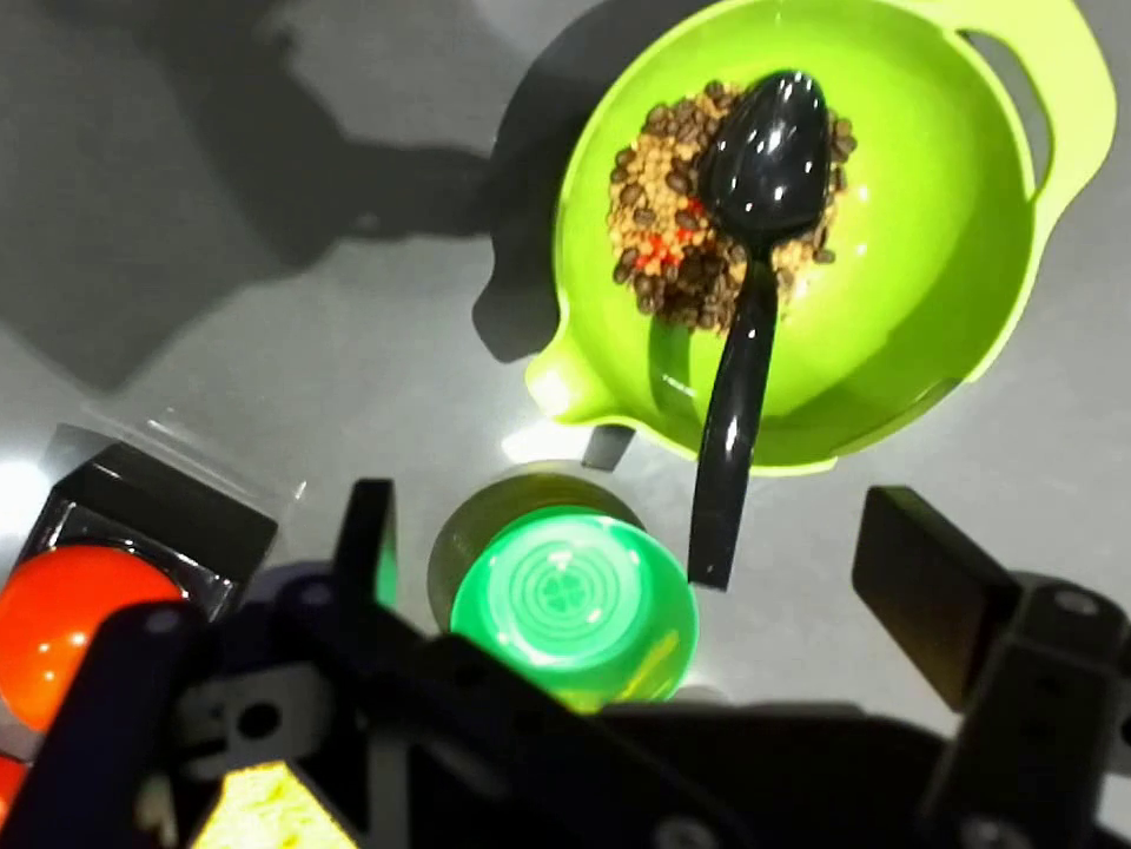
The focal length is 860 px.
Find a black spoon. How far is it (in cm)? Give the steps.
Position in the image: (752, 331)
Edge pixels: (742, 512), (770, 75)
Apparent size = √((770 - 742)² + (512 - 75)²) = 438 px
Real size ≈ 18.5 cm
Depth = focal length × real size / apparent size = 860 × 18.5 / 438 = 36.3 cm
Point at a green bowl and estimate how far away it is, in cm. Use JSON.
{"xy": [943, 270], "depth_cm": 38.4}
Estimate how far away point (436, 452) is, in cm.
44.4
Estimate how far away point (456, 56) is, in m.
0.399
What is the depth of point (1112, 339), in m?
0.438
